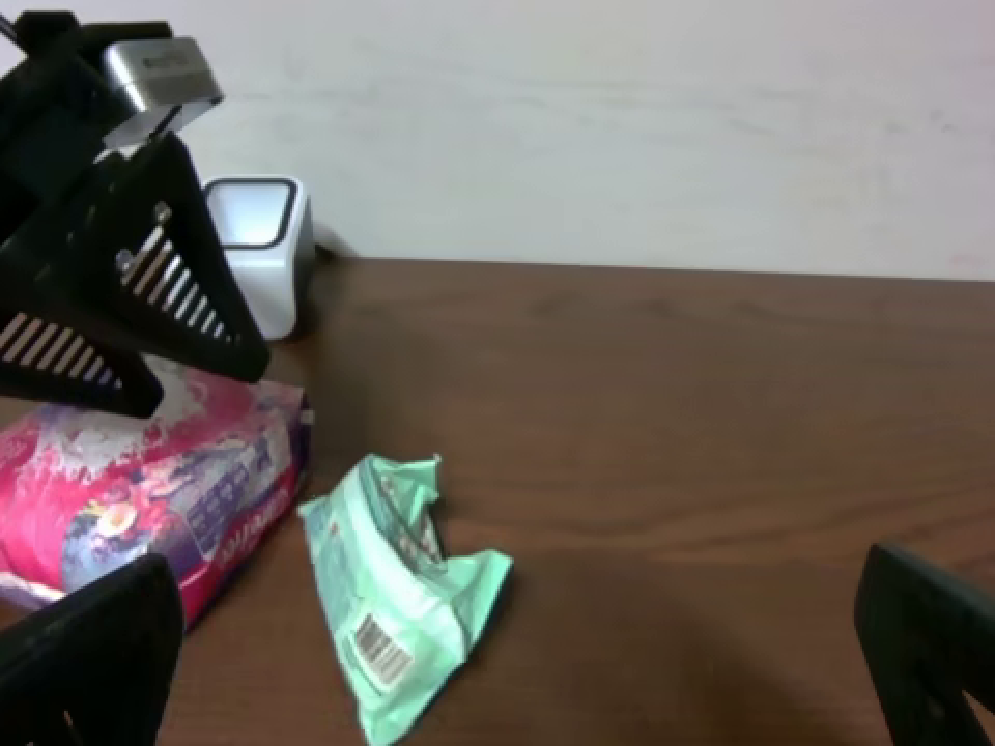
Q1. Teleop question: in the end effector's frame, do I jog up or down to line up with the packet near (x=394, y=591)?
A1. Down

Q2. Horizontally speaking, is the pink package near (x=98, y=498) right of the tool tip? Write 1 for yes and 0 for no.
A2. 0

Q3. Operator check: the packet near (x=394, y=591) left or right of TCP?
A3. Left

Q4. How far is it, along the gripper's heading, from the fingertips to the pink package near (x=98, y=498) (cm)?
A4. 14.2 cm

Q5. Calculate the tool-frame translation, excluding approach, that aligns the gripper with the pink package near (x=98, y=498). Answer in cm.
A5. Left by 16.0 cm / down by 8.2 cm

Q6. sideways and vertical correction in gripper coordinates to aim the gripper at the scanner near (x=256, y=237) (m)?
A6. Left by 0.185 m / down by 0.042 m

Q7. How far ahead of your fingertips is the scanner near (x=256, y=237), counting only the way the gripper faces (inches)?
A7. 16.0 in

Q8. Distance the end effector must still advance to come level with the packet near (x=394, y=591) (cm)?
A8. 11.7 cm

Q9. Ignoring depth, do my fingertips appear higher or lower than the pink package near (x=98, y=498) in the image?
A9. Lower

